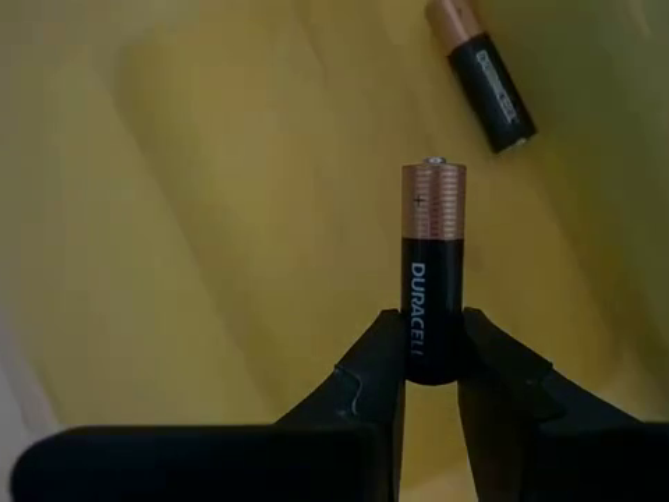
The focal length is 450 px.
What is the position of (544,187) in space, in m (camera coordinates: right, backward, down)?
(0.064, -0.133, -0.019)

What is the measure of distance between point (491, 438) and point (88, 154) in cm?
14.1

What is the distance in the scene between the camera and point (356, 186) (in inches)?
5.49

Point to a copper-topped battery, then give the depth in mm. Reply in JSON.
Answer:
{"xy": [432, 268], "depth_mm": 90}

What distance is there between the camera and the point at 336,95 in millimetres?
140

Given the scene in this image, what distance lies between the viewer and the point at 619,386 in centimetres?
12.9

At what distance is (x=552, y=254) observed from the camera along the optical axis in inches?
5.20

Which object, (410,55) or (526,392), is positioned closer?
(526,392)

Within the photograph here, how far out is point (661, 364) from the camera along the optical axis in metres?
0.118

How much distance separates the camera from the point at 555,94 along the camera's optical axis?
122 millimetres

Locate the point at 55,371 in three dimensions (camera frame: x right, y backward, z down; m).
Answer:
(-0.086, -0.148, 0.037)

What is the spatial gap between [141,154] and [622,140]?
13.7cm

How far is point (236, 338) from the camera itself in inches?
5.62

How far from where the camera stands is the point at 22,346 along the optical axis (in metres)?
0.149

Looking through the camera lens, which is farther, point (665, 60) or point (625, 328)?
point (625, 328)

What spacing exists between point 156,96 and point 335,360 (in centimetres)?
9.8

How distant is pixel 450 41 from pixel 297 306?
3.58 inches
